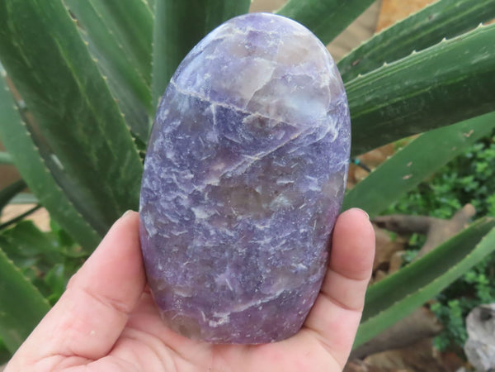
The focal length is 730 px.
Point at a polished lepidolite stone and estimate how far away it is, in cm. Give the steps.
Location: (244, 182)
Endpoints: (219, 341), (271, 16)
Size in pixels = sqrt((271 - 219)^2 + (341 - 16)^2) = 329 px
True size: about 12.3 cm
Distance = focal length * true size / size in pixels = 730 * 12.3 / 329 = 27.3 cm
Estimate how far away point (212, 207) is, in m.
0.272
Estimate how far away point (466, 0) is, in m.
0.325
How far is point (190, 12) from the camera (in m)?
0.304
